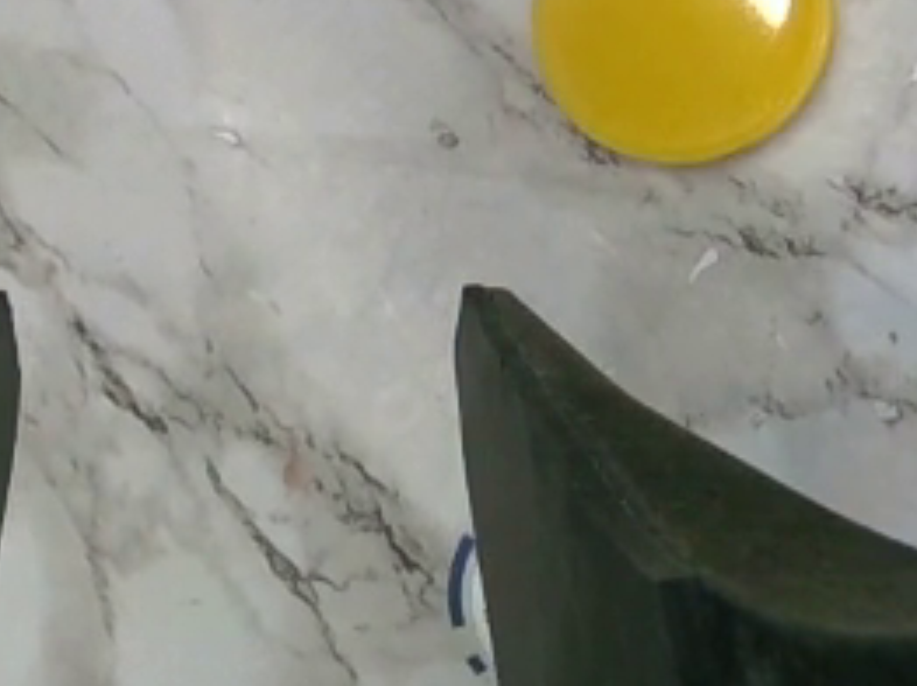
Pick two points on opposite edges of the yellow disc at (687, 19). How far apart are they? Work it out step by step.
Real size ≈ 4.9 cm
Opposite edges: (533, 19), (831, 19)
Apparent size = 831 − 533 = 298 px
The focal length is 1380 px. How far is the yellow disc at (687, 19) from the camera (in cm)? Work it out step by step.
Depth = focal length × real size / apparent size = 1380 × 4.9 / 298 = 22.7 cm
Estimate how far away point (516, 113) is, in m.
0.247
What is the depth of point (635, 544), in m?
0.079
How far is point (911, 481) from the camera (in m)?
0.214
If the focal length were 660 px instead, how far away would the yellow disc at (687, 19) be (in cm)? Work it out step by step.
Depth = focal length × real size / apparent size = 660 × 4.9 / 298 = 10.9 cm
